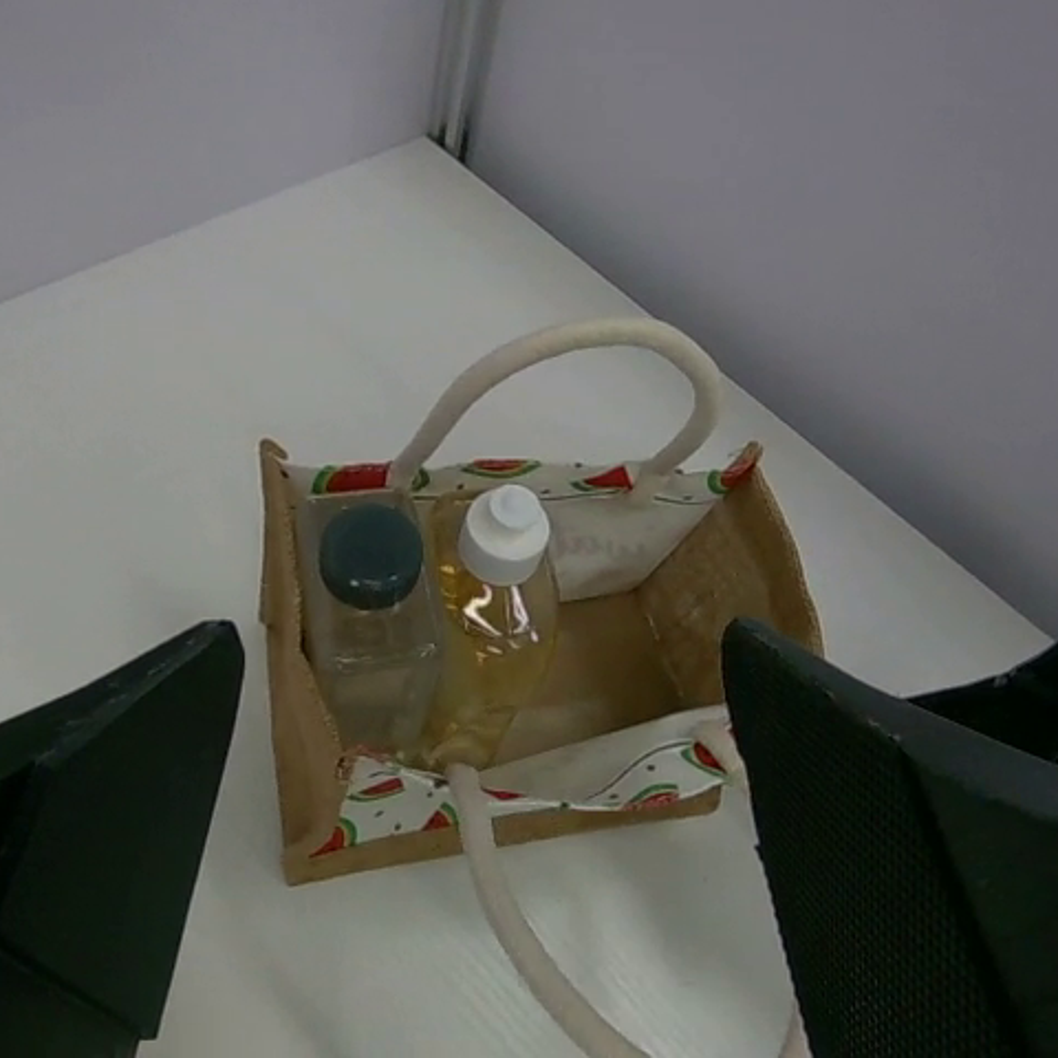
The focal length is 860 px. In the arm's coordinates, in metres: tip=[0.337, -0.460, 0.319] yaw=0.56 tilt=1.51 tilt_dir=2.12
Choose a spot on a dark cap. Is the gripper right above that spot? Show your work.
Dark cap: at (371, 545)
Spot straight below the gripper: (369, 960)
Offset right in the image ≈ -0.017 m
Offset up in the image ≈ 0.098 m
Image right, in the arm's axes = (cos(yaw), sin(yaw)) = (cos(0.56), sin(0.56)) = (0.847, 0.531)
Image up, in the arm's axes = (-sin(yaw), cos(yaw)) = (-0.531, 0.847)
Move = offset right × image right + offset up × image up = -0.017 × (0.847, 0.531) + 0.098 × (-0.531, 0.847) = (-0.066, 0.074) m
New position = tip + move = (0.337, -0.460) + (-0.066, 0.074) = (0.271, -0.386) m
Distance to move = √((-0.066)² + 0.074²) = 0.099 m
Lined up (within 0.02 m)? 0.099 ≥ 0.02, so no
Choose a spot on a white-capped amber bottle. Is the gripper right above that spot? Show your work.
White-capped amber bottle: at (497, 589)
Spot straight below the gripper: (369, 960)
Offset right in the image ≈ 0.029 m
Offset up in the image ≈ 0.097 m
Image right, in the arm's axes = (cos(yaw), sin(yaw)) = (cos(0.56), sin(0.56)) = (0.847, 0.531)
Image up, in the arm's axes = (-sin(yaw), cos(yaw)) = (-0.531, 0.847)
Move = offset right × image right + offset up × image up = 0.029 × (0.847, 0.531) + 0.097 × (-0.531, 0.847) = (-0.027, 0.098) m
New position = tip + move = (0.337, -0.460) + (-0.027, 0.098) = (0.310, -0.362) m
Distance to move = √((-0.027)² + 0.098²) = 0.102 m
Lined up (within 0.02 m)? 0.102 ≥ 0.02, so no
